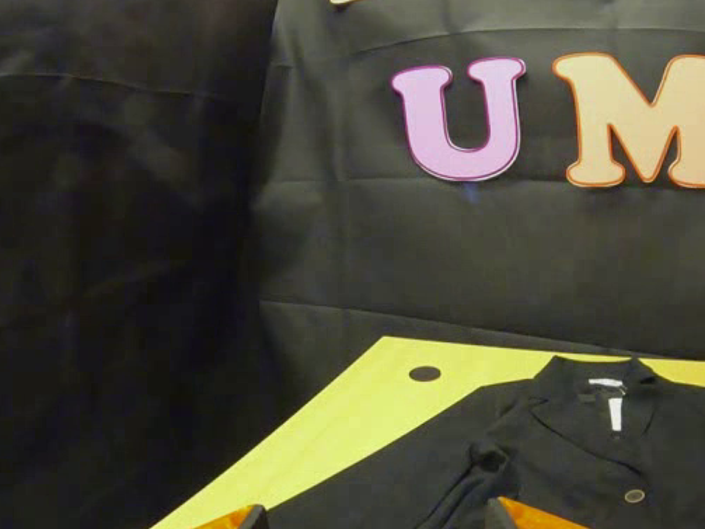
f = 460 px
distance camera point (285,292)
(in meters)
~1.075 m.
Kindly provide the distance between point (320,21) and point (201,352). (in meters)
~0.951 m.
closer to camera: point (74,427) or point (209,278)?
Point (74,427).
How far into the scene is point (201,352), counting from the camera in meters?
~0.872 m.
